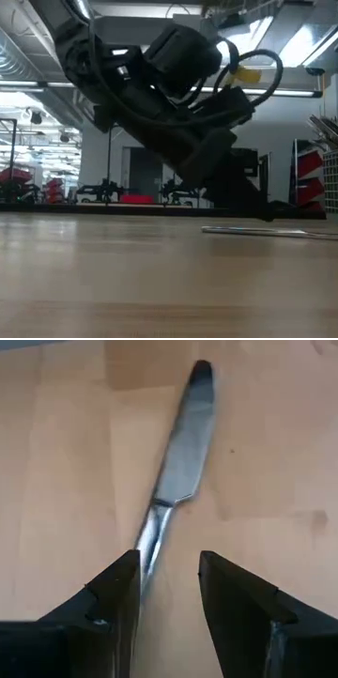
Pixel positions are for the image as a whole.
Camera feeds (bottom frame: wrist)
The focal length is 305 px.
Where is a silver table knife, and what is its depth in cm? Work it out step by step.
Pixel: (181, 453)
Edges: (159, 473), (198, 485)
Span in the image = √((198 − 159)² + (485 − 473)²) = 41 px
True span ≈ 2.0 cm
Distance = focal length × true span ÷ span in the image = 305 × 2.0 ÷ 41 = 14.9 cm
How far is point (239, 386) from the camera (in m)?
0.185
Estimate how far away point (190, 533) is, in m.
0.135
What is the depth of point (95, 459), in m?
0.161
